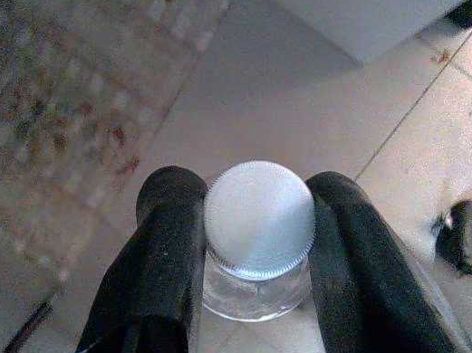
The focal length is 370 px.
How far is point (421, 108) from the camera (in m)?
0.647
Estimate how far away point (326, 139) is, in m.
0.663
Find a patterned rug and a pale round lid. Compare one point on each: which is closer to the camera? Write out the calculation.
Patterned rug: pixel (82, 43), depth ≈ 69.0 cm
Pale round lid: pixel (259, 205), depth ≈ 8.8 cm
Depths: 8.8 < 69.0
Closer to the camera: pale round lid
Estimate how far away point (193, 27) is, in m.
0.671
